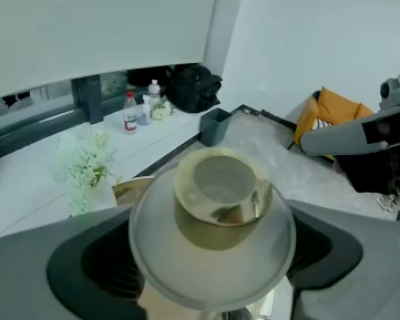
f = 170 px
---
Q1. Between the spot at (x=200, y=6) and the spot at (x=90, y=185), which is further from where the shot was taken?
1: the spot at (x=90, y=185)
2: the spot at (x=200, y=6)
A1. 2

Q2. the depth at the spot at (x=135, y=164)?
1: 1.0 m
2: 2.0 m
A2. 1

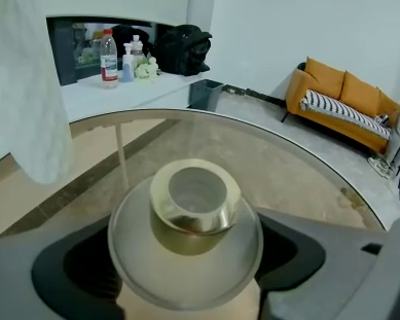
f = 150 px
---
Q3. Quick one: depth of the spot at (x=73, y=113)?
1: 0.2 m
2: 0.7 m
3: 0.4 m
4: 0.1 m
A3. 3

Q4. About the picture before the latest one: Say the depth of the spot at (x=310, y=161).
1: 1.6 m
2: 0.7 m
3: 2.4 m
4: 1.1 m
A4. 1

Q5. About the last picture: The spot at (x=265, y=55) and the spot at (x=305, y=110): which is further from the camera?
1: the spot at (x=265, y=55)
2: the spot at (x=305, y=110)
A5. 1

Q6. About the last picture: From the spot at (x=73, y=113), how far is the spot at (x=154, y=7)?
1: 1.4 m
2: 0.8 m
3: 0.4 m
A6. 2

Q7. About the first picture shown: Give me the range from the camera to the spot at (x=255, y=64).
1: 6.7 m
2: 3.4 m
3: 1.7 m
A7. 3

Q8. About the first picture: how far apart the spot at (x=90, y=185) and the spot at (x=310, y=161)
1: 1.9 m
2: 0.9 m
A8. 1

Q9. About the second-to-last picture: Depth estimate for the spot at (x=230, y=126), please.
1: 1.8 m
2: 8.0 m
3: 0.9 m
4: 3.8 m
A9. 1

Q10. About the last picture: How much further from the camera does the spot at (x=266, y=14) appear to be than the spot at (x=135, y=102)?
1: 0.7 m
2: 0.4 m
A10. 1

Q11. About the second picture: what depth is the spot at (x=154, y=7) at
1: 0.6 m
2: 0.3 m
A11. 1

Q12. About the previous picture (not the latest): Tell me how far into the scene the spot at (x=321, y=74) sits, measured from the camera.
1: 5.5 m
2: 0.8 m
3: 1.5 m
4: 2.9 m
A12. 3

